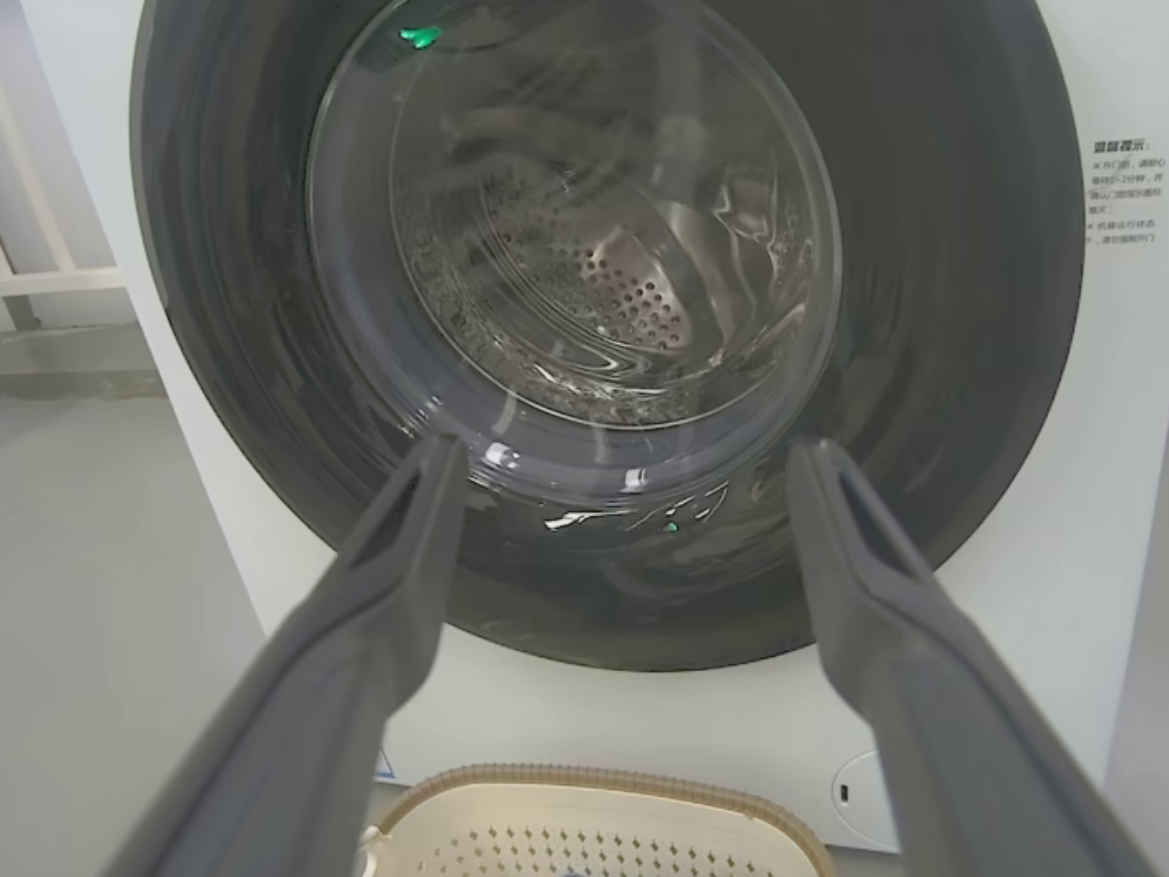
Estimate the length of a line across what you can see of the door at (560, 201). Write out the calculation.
True size ≈ 46.4 cm
Endpoints: (137, 201), (1083, 201)
Size in the image = 1083 - 137 = 946 px
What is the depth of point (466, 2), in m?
0.390
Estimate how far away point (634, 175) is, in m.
0.439
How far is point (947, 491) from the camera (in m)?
0.378
